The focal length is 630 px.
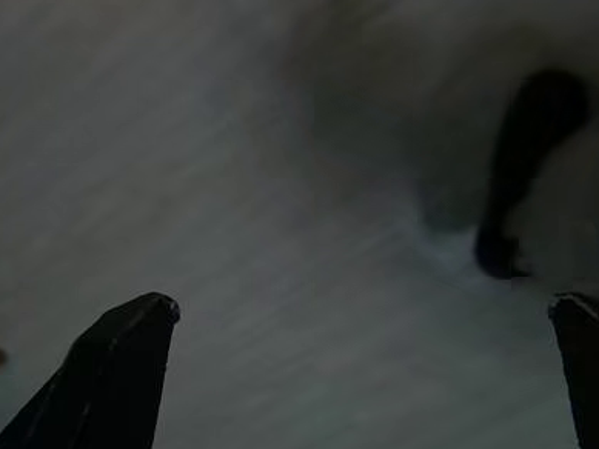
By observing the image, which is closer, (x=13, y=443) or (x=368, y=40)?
(x=13, y=443)

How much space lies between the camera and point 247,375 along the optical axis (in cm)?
63.6

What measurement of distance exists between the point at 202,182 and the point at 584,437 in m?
0.55

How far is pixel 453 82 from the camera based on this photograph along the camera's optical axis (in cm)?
56.3

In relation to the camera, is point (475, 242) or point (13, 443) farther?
point (475, 242)

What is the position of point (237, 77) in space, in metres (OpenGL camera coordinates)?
(-0.057, 0.137, -0.598)

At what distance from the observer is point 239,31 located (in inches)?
23.23

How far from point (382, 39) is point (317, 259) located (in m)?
0.21

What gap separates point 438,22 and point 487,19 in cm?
4.2

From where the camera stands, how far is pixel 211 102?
60.7cm

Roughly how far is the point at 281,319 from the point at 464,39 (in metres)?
0.31

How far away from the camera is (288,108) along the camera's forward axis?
1.950 ft

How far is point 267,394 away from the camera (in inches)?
24.97

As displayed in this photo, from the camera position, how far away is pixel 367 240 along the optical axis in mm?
598

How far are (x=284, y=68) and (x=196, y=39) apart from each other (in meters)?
0.09

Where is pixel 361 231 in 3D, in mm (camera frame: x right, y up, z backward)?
(59, -7, -598)

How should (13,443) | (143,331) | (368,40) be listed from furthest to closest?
(368,40)
(143,331)
(13,443)

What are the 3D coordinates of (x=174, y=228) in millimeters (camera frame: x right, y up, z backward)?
(-124, -4, -632)

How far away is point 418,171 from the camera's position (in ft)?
1.91

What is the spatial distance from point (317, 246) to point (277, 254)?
1.58 inches

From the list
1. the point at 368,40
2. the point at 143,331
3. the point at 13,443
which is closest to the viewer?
the point at 13,443

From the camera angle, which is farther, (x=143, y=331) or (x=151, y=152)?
(x=151, y=152)

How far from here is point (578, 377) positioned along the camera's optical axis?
0.326 feet
